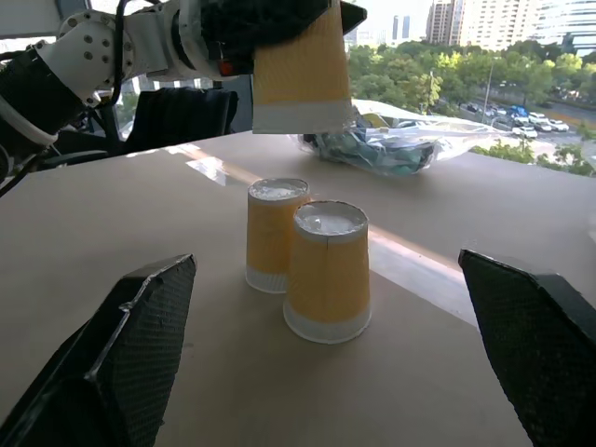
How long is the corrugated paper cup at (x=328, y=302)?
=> Approximately 10.3 cm.
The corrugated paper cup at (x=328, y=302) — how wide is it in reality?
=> Approximately 5.7 cm.
